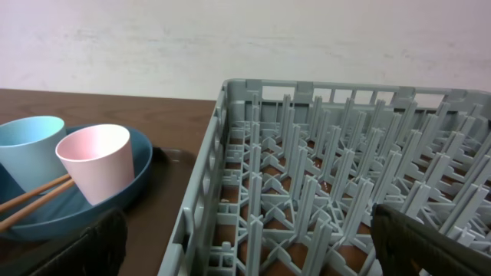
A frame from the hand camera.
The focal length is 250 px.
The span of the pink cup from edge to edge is seven centimetres.
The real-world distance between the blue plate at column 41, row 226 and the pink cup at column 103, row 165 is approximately seven centimetres.
